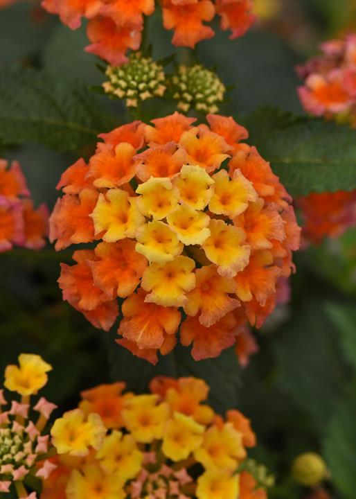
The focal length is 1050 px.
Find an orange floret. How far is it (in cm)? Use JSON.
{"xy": [184, 396], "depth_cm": 16.1}
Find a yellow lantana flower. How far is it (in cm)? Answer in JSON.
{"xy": [226, 248], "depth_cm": 14.2}
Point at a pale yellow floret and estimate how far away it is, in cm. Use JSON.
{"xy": [169, 281], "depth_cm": 14.0}
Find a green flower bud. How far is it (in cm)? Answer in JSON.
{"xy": [136, 80], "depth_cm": 16.0}
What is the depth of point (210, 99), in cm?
16.5
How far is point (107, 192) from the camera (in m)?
0.15
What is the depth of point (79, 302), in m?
0.14
